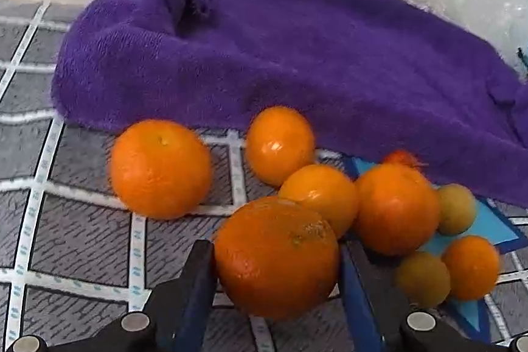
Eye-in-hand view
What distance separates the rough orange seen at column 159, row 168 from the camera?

around 126 millimetres

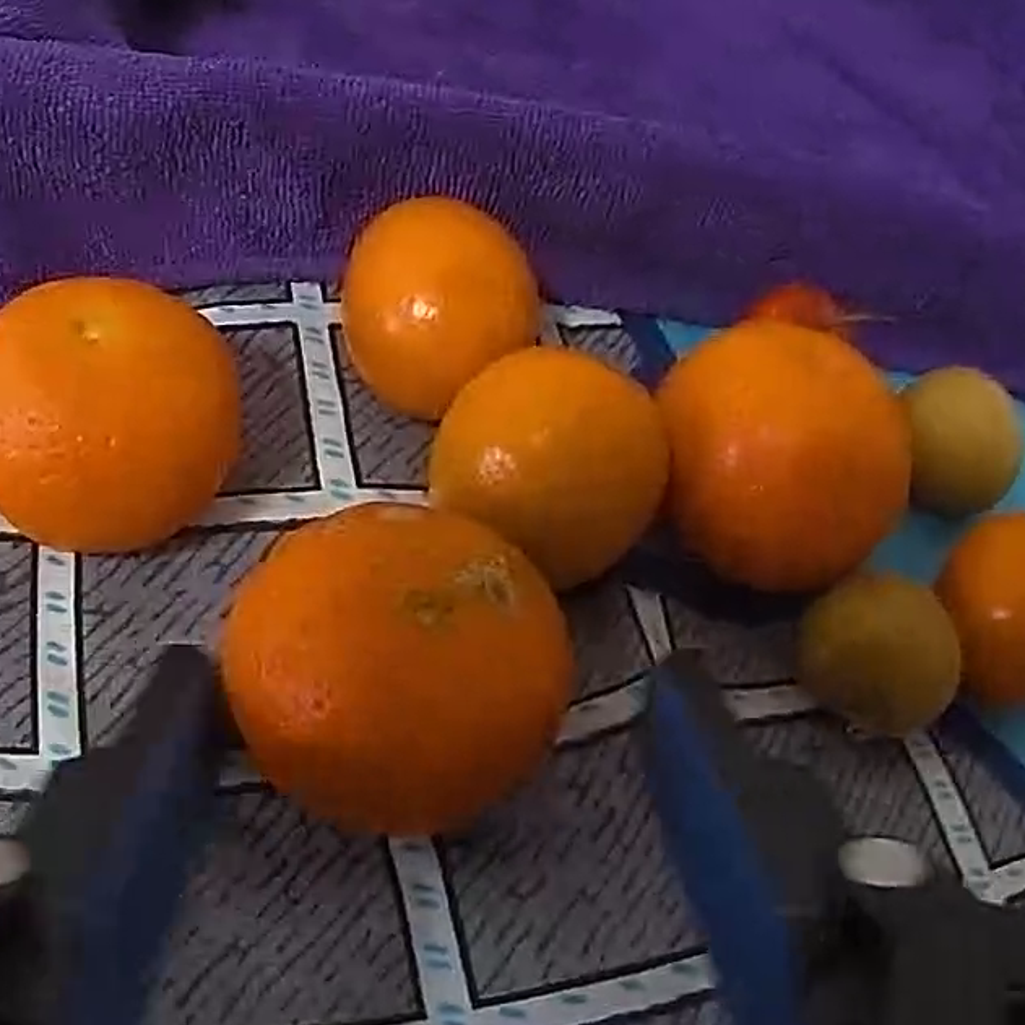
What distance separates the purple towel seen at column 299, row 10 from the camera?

around 231 millimetres

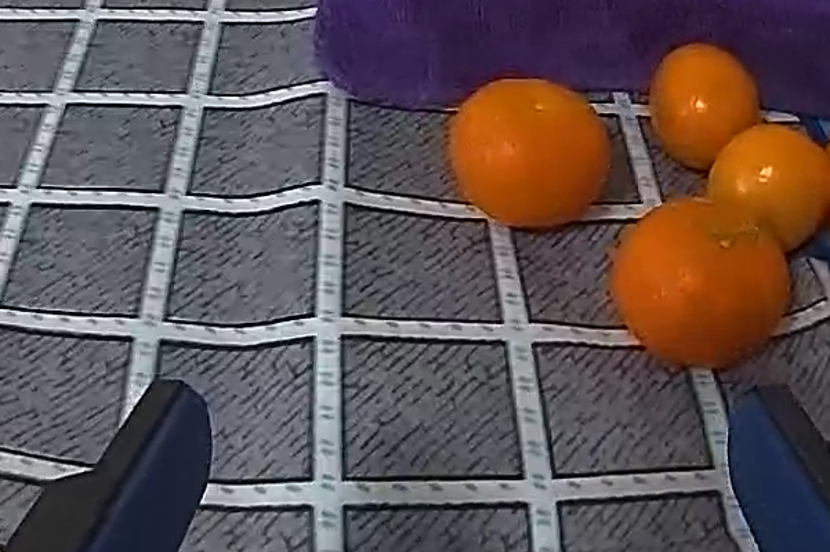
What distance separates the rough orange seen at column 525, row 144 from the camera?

around 201 millimetres

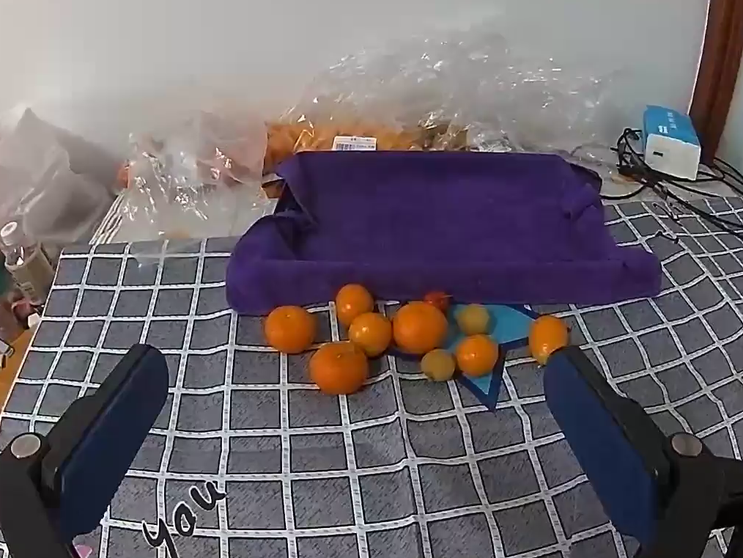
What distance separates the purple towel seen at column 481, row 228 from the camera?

around 458 millimetres

